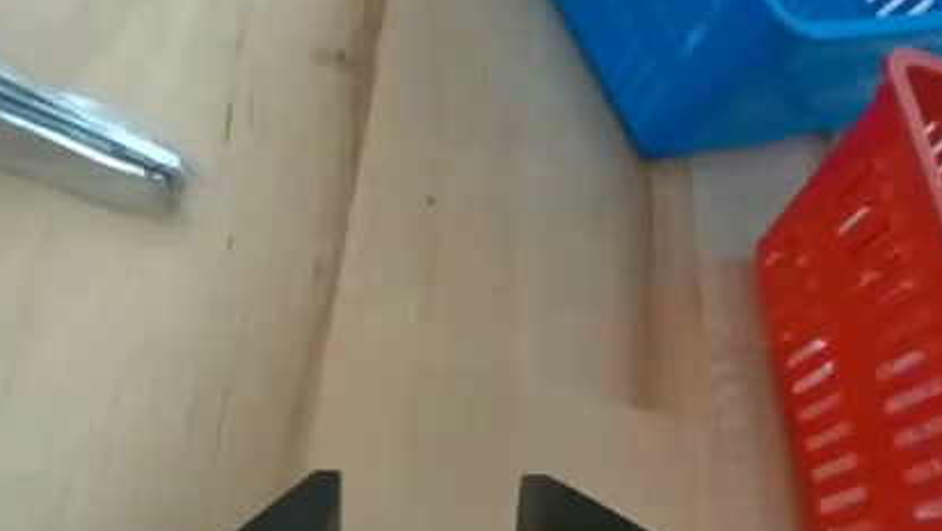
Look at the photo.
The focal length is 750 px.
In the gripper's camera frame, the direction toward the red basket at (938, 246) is up.
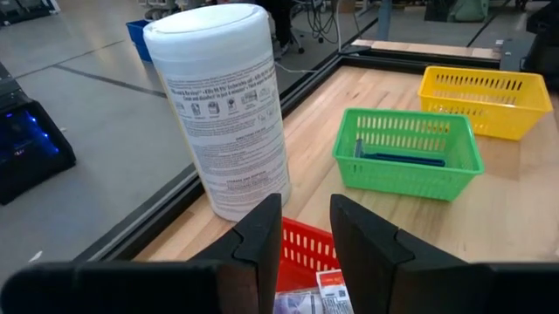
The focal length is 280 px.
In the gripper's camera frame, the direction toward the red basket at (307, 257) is down.
